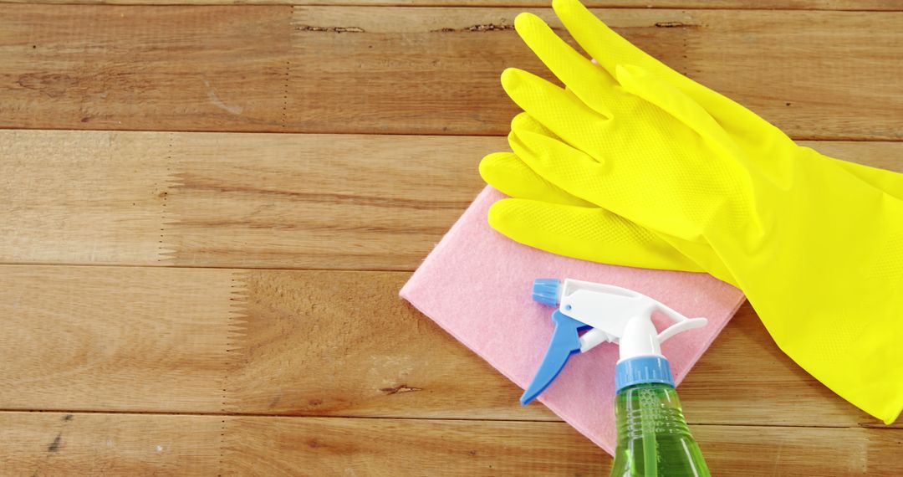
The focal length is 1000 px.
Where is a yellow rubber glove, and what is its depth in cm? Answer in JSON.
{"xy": [572, 217], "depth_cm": 64.8}
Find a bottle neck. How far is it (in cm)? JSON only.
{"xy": [643, 371], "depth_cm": 57.8}
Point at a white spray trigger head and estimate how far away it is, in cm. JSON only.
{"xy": [615, 313], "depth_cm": 61.1}
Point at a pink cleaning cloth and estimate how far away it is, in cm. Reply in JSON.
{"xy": [522, 325], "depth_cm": 64.8}
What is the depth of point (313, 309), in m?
0.67
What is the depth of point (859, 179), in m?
0.65
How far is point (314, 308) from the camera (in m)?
0.67
